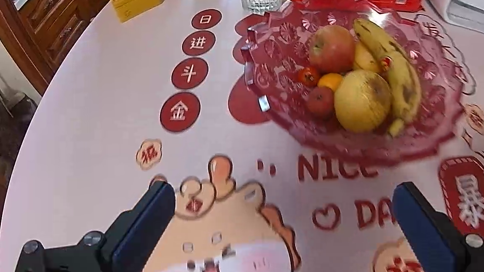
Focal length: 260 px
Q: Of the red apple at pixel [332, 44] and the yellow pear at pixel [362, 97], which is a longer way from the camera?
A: Measured from the camera, the farther of the red apple at pixel [332, 44] and the yellow pear at pixel [362, 97] is the red apple.
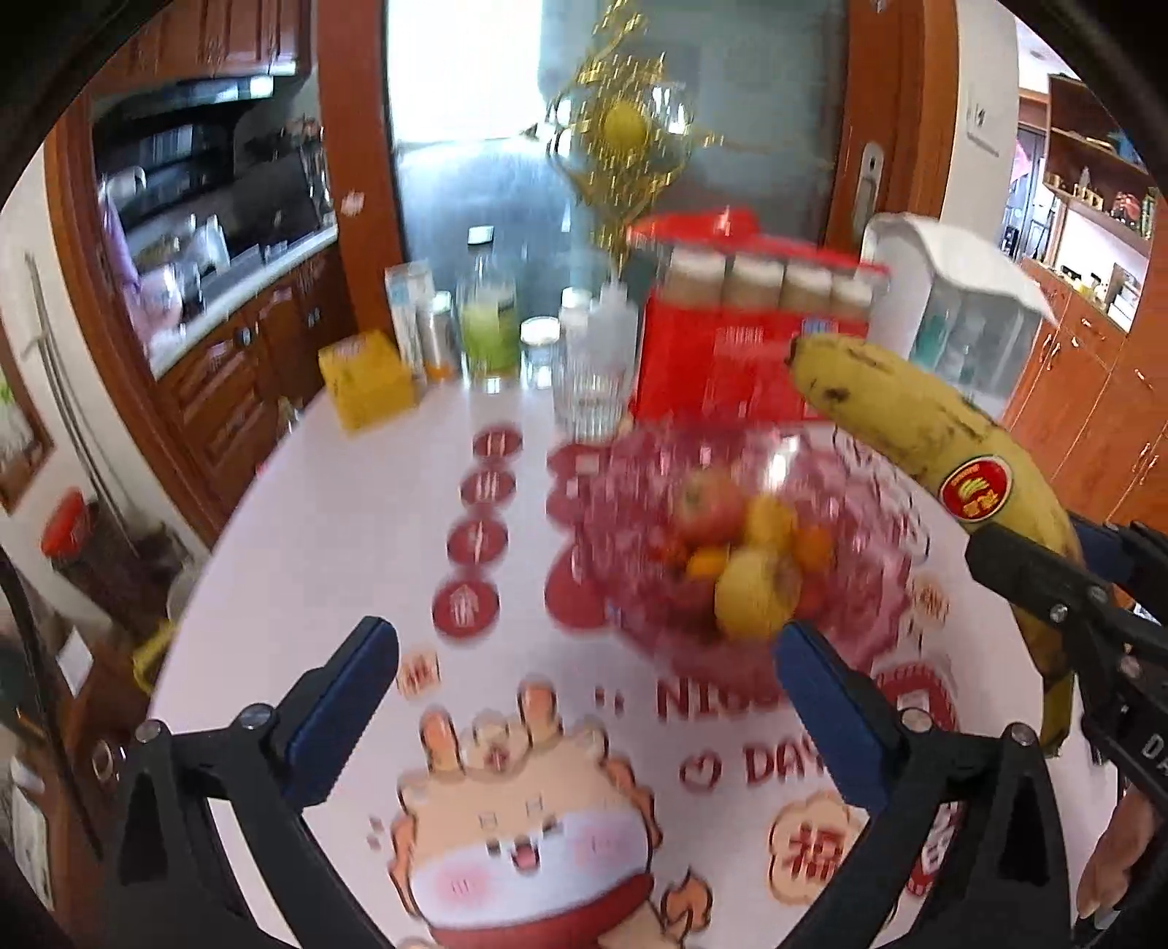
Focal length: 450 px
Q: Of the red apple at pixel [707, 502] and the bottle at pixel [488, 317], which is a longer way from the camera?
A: Measured from the camera, the farther of the red apple at pixel [707, 502] and the bottle at pixel [488, 317] is the bottle.
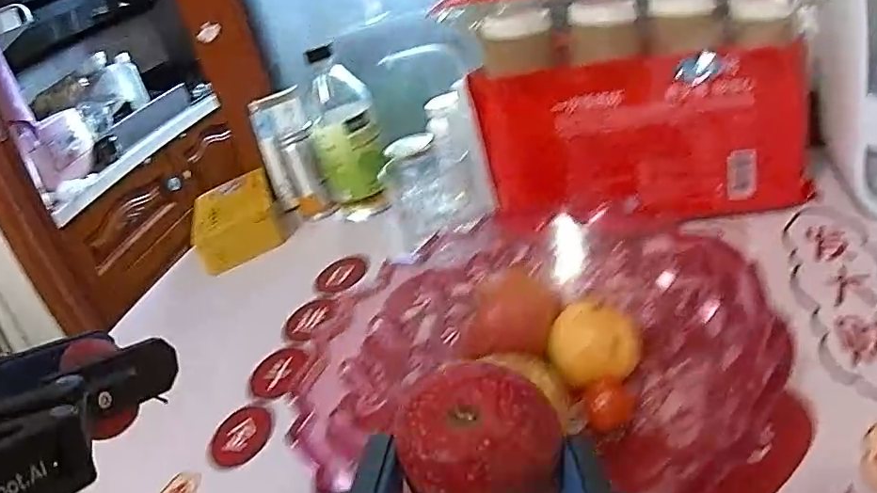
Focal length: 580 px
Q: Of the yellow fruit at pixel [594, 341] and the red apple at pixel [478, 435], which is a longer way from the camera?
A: Measured from the camera, the farther of the yellow fruit at pixel [594, 341] and the red apple at pixel [478, 435] is the yellow fruit.
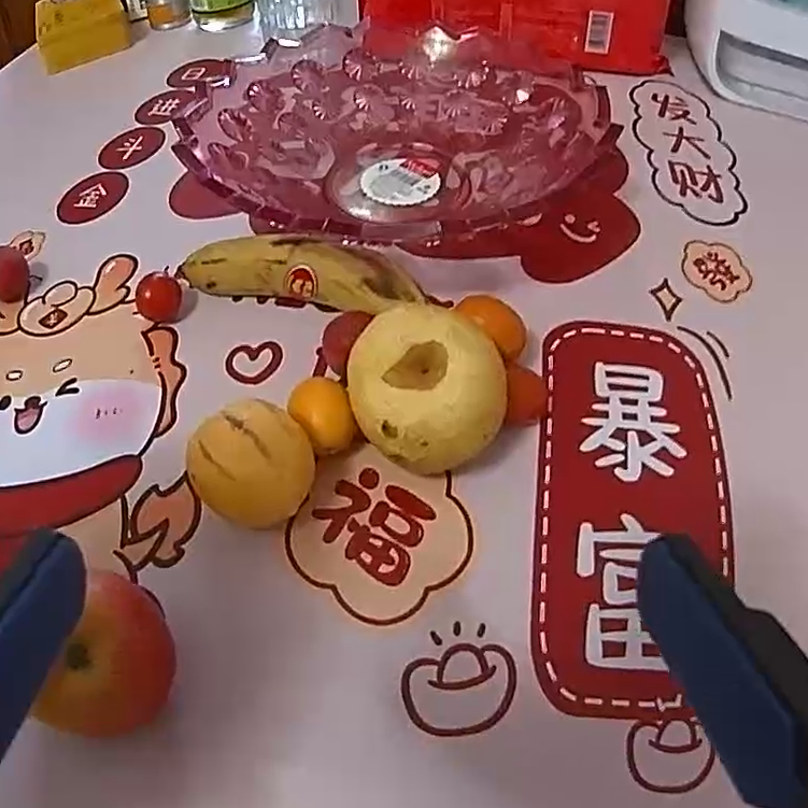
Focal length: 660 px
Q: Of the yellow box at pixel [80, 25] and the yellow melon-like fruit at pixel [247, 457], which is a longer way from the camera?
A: Measured from the camera, the farther of the yellow box at pixel [80, 25] and the yellow melon-like fruit at pixel [247, 457] is the yellow box.
